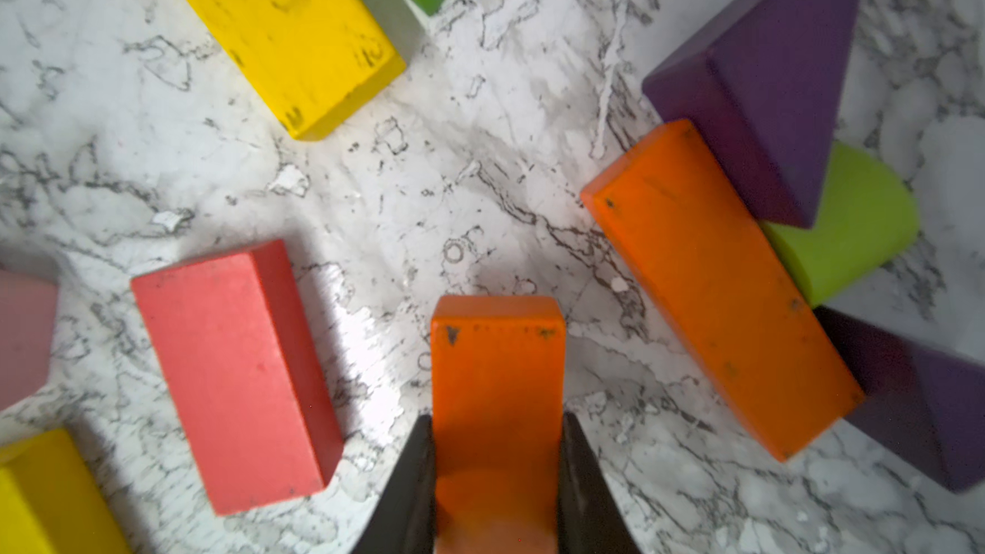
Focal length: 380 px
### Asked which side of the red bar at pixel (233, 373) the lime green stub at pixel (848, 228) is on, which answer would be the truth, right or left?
Right

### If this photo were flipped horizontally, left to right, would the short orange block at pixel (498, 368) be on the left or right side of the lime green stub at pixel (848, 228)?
Right

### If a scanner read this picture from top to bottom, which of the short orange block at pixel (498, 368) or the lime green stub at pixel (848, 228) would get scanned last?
The short orange block

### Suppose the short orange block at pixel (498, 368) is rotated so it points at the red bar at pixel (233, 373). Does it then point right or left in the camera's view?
Left

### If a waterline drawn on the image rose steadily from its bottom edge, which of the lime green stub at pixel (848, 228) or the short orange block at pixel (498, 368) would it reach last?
The lime green stub

